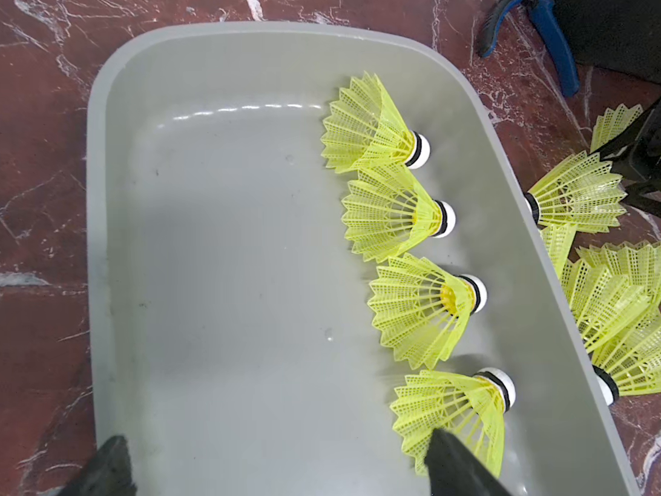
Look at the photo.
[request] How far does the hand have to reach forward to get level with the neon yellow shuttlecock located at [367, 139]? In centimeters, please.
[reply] 20.8 cm
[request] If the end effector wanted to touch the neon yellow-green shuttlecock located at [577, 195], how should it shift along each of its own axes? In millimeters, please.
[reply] 229 mm to the right, then 37 mm down, then 224 mm forward
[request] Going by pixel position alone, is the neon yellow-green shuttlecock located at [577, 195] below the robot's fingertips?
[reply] No
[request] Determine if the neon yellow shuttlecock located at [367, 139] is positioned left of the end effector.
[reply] No
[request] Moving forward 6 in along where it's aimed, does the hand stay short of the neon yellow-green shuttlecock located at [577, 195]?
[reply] Yes
